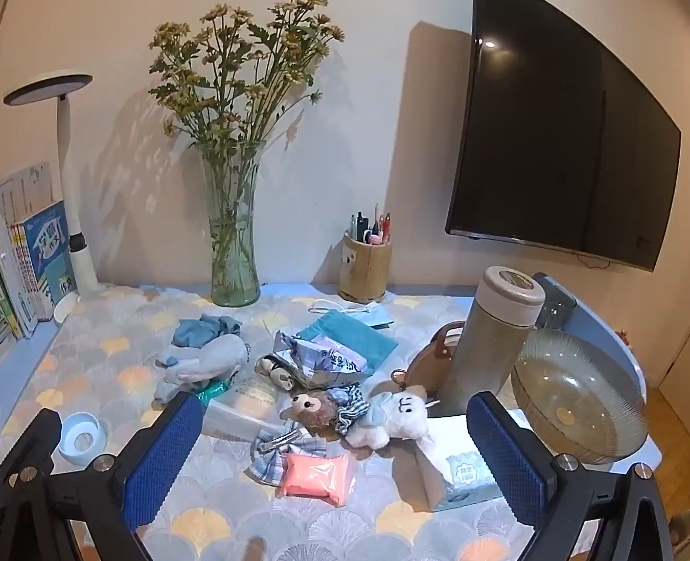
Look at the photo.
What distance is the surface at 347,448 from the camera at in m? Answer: 0.307 meters.
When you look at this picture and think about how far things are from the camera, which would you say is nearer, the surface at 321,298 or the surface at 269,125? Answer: The surface at 269,125.
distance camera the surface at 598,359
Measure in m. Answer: 0.404 meters.
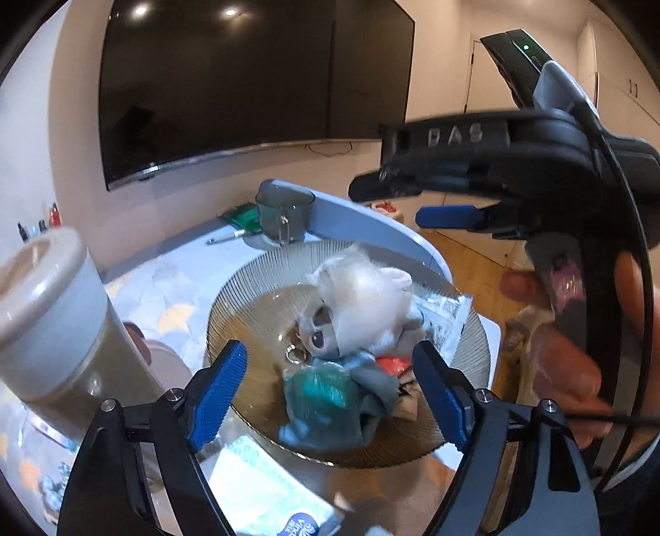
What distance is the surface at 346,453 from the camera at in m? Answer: 0.140 meters.
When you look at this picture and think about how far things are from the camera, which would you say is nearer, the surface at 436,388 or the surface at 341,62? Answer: The surface at 436,388.
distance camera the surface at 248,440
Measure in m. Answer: 0.137 meters.
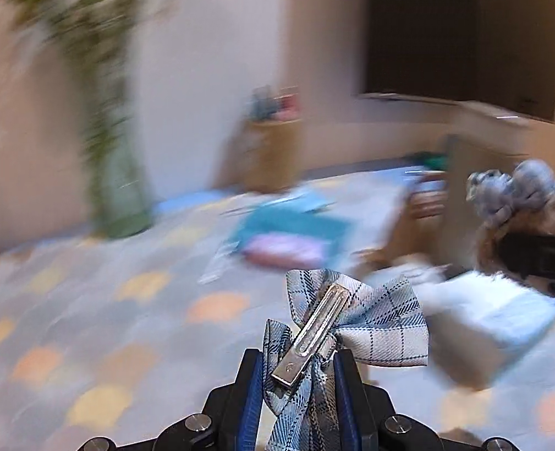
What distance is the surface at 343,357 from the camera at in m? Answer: 0.104 meters.
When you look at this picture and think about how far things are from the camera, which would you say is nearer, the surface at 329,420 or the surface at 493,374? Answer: The surface at 329,420.
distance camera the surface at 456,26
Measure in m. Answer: 0.500 meters.
